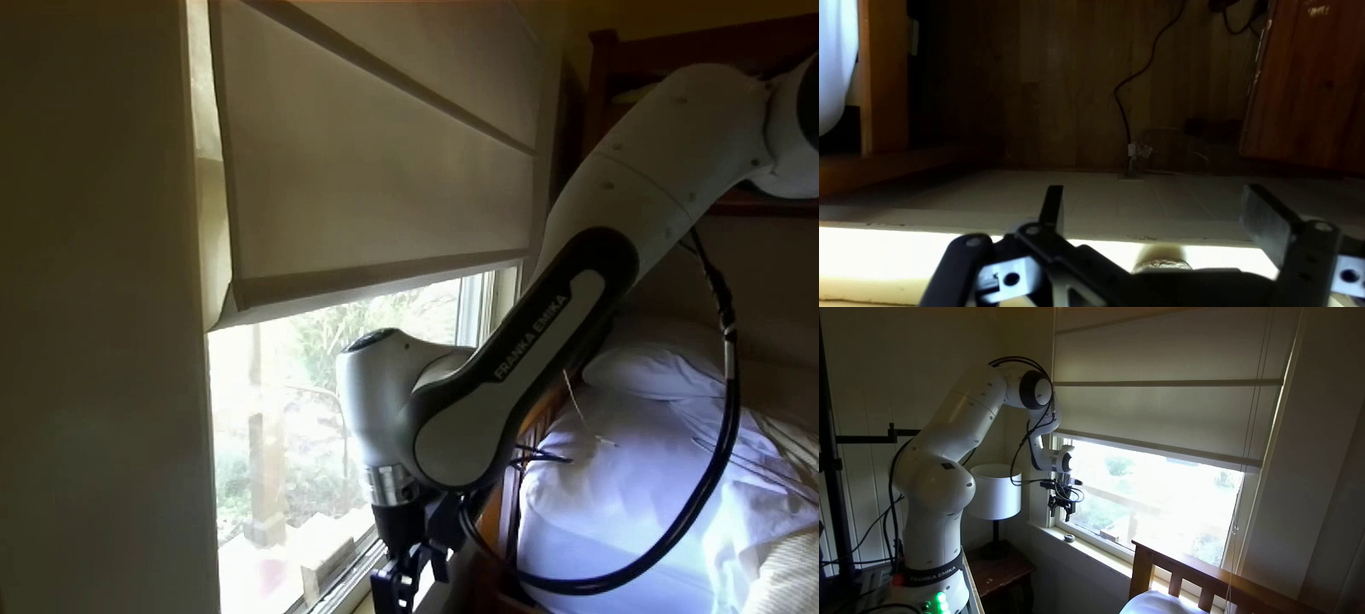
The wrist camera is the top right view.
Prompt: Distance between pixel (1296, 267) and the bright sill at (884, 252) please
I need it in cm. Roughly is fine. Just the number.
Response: 40

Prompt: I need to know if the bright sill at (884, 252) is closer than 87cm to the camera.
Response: yes

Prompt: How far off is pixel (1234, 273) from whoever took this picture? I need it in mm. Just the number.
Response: 95

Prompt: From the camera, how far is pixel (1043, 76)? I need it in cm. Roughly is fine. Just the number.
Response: 111

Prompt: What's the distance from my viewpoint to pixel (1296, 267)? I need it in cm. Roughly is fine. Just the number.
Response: 9

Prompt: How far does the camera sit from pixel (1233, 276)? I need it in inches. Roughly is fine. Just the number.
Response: 4

